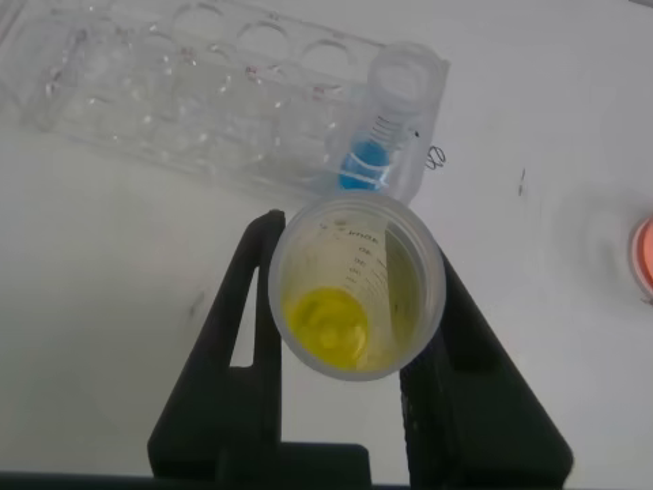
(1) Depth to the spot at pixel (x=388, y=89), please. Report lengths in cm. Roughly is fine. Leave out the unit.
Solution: 18
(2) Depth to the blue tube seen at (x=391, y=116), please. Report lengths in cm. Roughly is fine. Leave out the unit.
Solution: 19
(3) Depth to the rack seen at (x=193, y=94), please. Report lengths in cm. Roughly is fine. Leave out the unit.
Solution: 29
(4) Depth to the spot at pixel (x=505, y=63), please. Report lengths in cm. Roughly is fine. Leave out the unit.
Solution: 34
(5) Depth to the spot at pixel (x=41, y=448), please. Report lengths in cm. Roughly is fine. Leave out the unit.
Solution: 23
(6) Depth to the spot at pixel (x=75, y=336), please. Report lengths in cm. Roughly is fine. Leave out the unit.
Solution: 25
